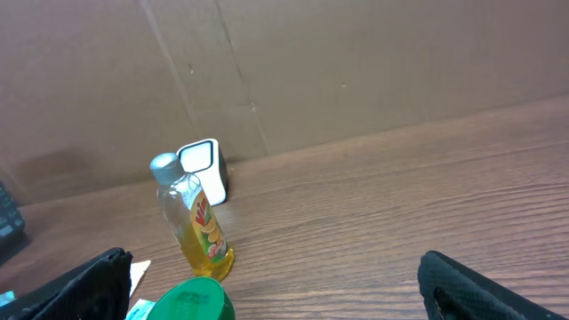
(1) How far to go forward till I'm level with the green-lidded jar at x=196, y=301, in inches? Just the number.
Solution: 3
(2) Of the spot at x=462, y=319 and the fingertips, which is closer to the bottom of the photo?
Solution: the spot at x=462, y=319
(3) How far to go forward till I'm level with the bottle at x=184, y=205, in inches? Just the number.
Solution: 8
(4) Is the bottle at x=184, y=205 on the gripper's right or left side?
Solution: left
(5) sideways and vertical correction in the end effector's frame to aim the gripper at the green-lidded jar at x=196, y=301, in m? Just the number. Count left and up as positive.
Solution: [0.07, -0.13]
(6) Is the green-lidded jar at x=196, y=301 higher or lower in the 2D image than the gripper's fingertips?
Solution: lower
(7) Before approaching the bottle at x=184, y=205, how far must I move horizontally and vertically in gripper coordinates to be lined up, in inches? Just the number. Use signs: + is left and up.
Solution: [4, -4]
